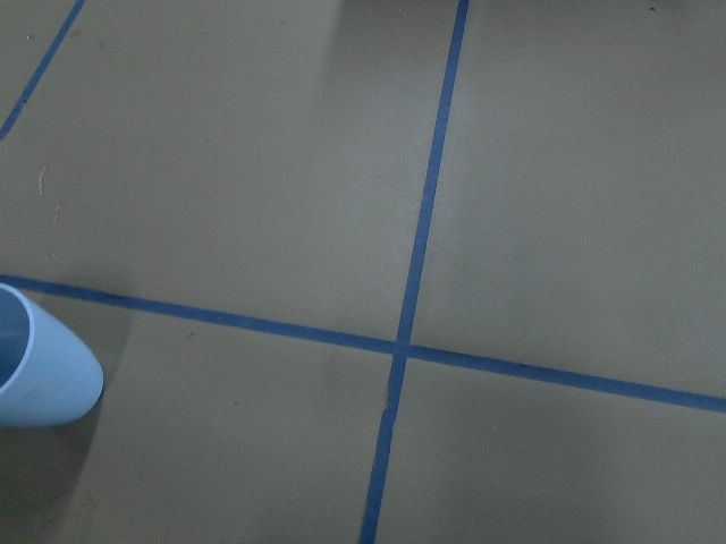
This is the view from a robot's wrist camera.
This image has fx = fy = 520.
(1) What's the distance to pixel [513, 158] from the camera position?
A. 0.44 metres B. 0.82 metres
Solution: A. 0.44 metres
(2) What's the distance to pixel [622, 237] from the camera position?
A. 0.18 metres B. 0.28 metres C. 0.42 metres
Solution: C. 0.42 metres
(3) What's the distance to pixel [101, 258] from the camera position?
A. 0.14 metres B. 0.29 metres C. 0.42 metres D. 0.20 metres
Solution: C. 0.42 metres
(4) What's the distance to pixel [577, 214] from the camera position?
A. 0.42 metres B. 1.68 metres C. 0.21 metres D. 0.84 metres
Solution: A. 0.42 metres
